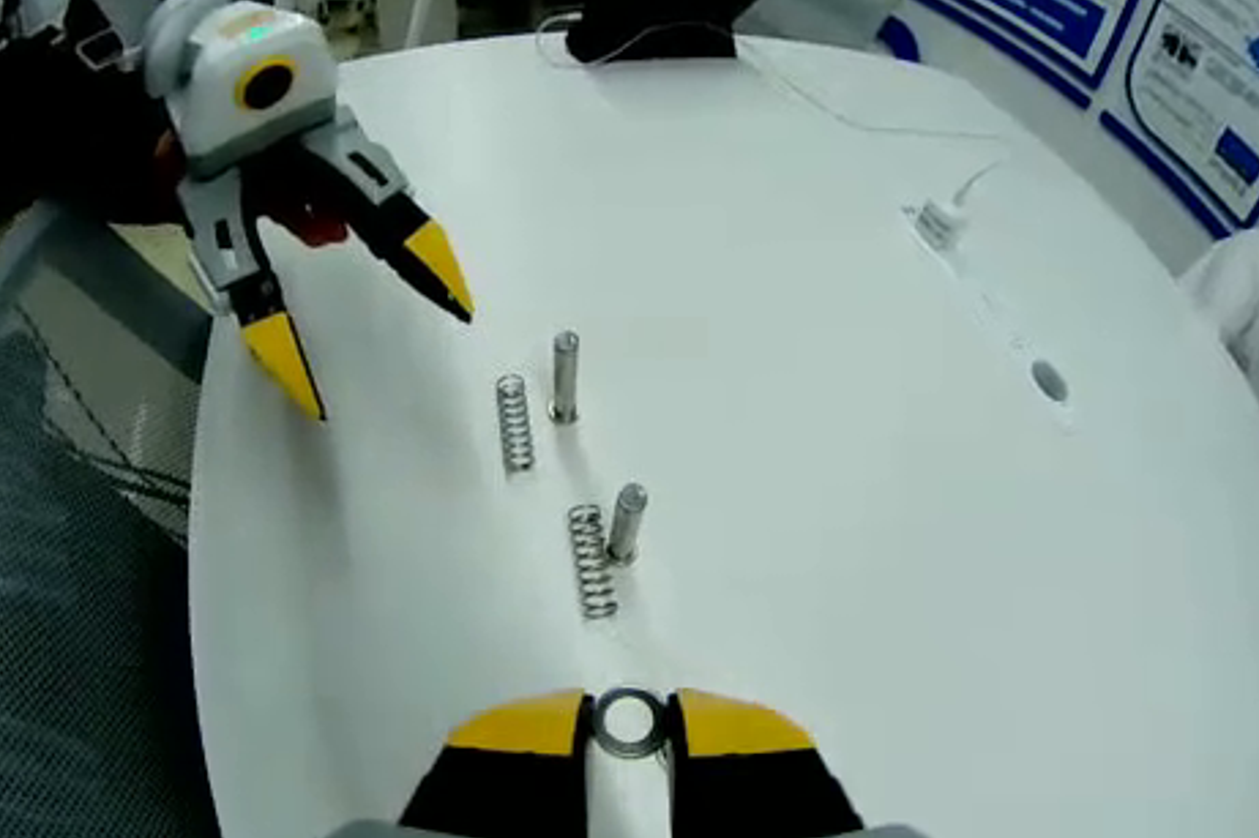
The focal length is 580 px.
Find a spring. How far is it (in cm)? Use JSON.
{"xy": [583, 519], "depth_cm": 26.7}
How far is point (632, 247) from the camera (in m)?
0.389
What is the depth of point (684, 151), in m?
0.479
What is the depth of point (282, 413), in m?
0.284
